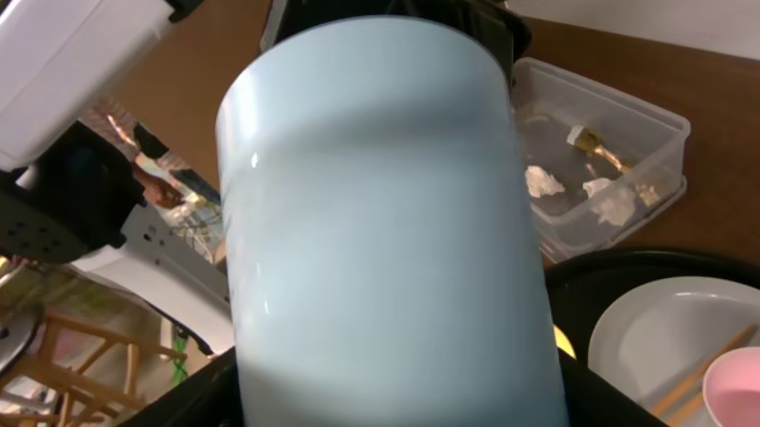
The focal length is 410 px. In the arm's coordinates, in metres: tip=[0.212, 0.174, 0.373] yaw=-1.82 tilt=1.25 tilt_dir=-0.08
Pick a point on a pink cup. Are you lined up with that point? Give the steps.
Pink cup: at (750, 379)
Spot straight below the gripper: (387, 367)
Error right in the image ≈ 0.144 m
Error up in the image ≈ 0.091 m (as if seen from straight overhead; perspective puts the point's pixel below the landing spot)
Image right, in the arm's axes = (cos(yaw), sin(yaw)) = (cos(-1.82), sin(-1.82)) = (-0.247, -0.969)
Image up, in the arm's axes = (-sin(yaw), cos(yaw)) = (0.969, -0.247)
Move = error right × image right + error up × image up = 0.144 × (-0.247, -0.969) + 0.091 × (0.969, -0.247) = (0.053, -0.162) m
Target = tip + move = (0.212, 0.174) + (0.053, -0.162) = (0.265, 0.012) m
Length of the move = √(0.053² + (-0.162)²) = 0.170 m
Lined up (within 0.02 m)? 0.170 ≥ 0.02, so no
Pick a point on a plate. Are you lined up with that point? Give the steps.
Plate: at (668, 324)
Spot straight below the gripper: (387, 367)
Error right in the image ≈ 0.121 m
Error up in the image ≈ 0.173 m
Image right, in the arm's axes = (cos(yaw), sin(yaw)) = (cos(-1.82), sin(-1.82)) = (-0.247, -0.969)
Image up, in the arm's axes = (-sin(yaw), cos(yaw)) = (0.969, -0.247)
Move = error right × image right + error up × image up = 0.121 × (-0.247, -0.969) + 0.173 × (0.969, -0.247) = (0.138, -0.160) m
Target = tip + move = (0.212, 0.174) + (0.138, -0.160) = (0.350, 0.014) m
Length of the move = √(0.138² + (-0.160)²) = 0.211 m
Lined up (within 0.02 m)? 0.211 ≥ 0.02, so no
